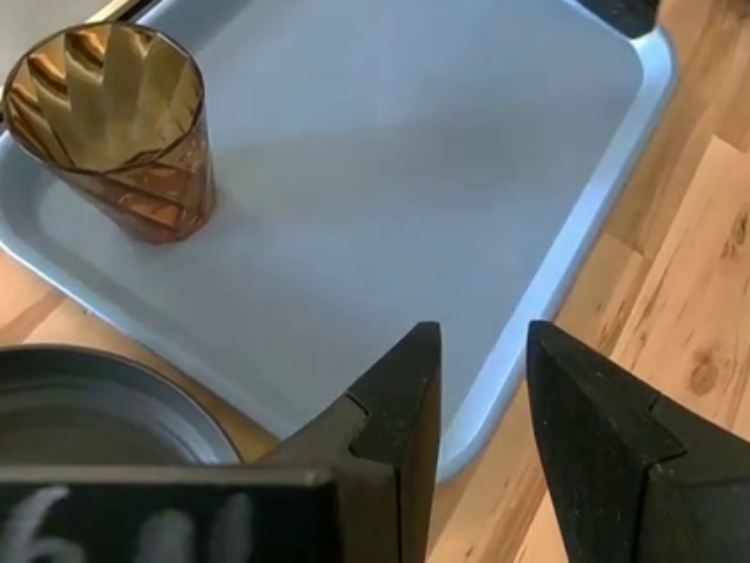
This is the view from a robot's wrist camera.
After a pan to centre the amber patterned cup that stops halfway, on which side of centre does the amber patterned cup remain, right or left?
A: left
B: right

A

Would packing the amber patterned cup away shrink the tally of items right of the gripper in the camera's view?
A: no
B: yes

A

